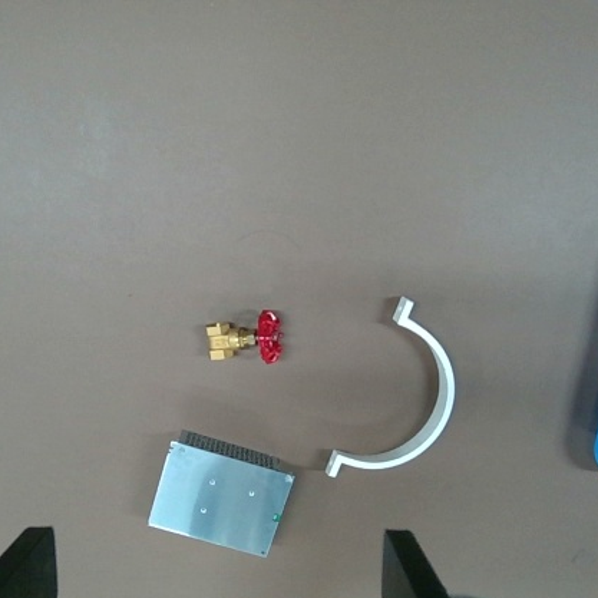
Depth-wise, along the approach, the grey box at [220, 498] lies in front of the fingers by 39.5 cm.
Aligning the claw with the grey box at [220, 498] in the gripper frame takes 2.5 cm left and 12.4 cm down.
